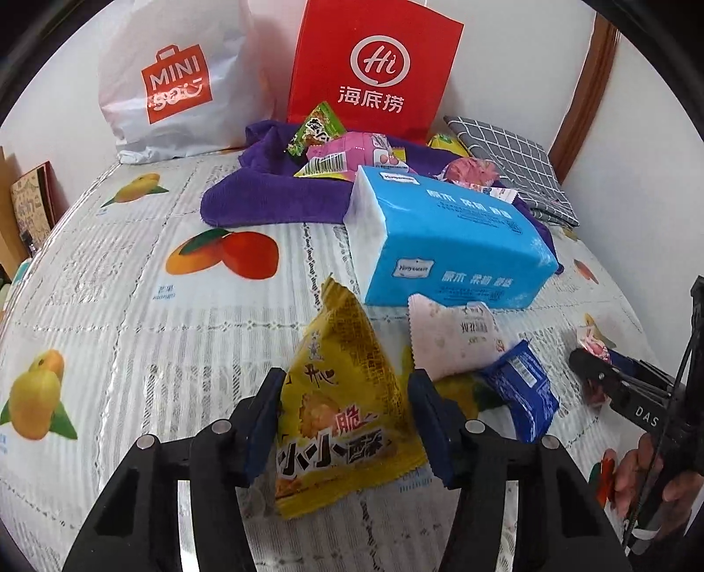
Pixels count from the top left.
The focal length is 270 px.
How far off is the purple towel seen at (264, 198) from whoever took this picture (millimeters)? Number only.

185

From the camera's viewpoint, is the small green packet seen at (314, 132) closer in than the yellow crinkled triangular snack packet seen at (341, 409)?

no

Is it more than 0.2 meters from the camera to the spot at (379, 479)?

no

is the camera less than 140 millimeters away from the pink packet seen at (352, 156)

no

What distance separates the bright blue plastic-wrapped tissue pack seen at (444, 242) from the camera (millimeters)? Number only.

139

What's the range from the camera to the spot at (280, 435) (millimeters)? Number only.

91

